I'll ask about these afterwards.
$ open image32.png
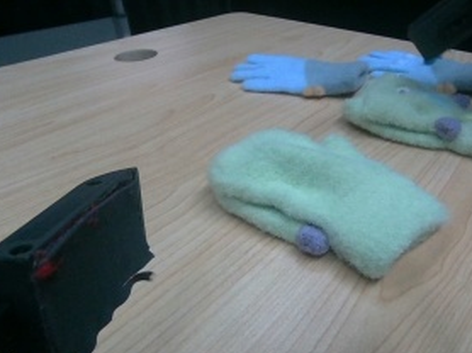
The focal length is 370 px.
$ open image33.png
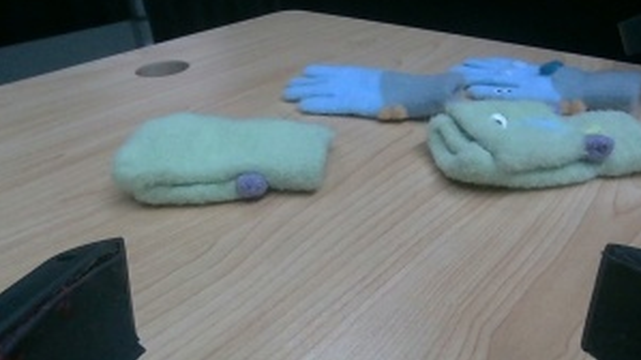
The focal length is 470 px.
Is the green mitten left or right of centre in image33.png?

left

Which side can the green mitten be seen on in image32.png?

right

